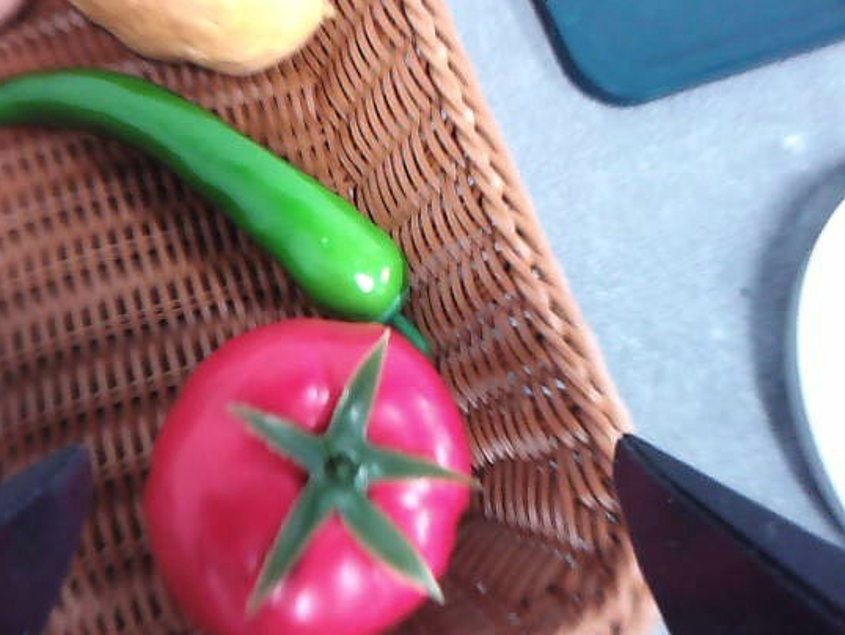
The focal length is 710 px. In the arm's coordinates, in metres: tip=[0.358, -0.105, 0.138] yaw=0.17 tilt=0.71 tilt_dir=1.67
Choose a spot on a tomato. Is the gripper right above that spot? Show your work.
Tomato: pixel (308, 492)
Going straight down, the gripper lands at: (350, 477)
Error right in the image: about -0.009 m
Error up in the image: about -0.004 m
Image right, in the arm's axes = (cos(yaw), sin(yaw)) = (cos(0.17), sin(0.17)) = (0.986, 0.169)
Image up, in the arm's axes = (-sin(yaw), cos(yaw)) = (-0.169, 0.986)
Move = error right * image right + error up * image up = -0.009 * (0.986, 0.169) + (-0.004) * (-0.169, 0.986) = (-0.008, -0.005) m
New position = tip + move = (0.358, -0.105) + (-0.008, -0.005) = (0.350, -0.110) m
Distance to move = sqrt((-0.008)^2 + (-0.005)^2) = 0.009 m
Lined up (within 0.02 m)? 0.009 < 0.02, so yes
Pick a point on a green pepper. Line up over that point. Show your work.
Green pepper: pixel (236, 176)
Going straight down, the gripper lands at: (350, 477)
Error right in the image: about -0.032 m
Error up in the image: about 0.090 m
Image right, in the arm's axes = (cos(yaw), sin(yaw)) = (cos(0.17), sin(0.17)) = (0.986, 0.169)
Image up, in the arm's axes = (-sin(yaw), cos(yaw)) = (-0.169, 0.986)
Move = error right * image right + error up * image up = -0.032 * (0.986, 0.169) + 0.090 * (-0.169, 0.986) = (-0.047, 0.083) m
New position = tip + move = (0.358, -0.105) + (-0.047, 0.083) = (0.311, -0.022) m
Distance to move = sqrt((-0.047)^2 + 0.083^2) = 0.095 m
Lined up already (within 0.02 m)? 0.095 >= 0.02, so no
